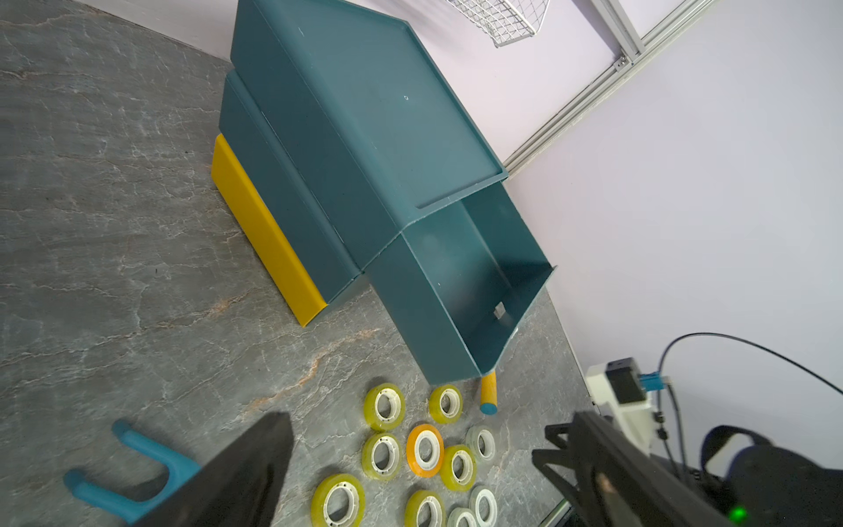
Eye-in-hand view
1. How far does the hand have to reach forward to get level with the yellow strip at (x=270, y=244) (centimetres)? Roughly is fine. Write numbers in words.
Twenty-two centimetres.
2. Is the yellow strip at (x=270, y=244) rightward of where the gripper currently is?
Nope.
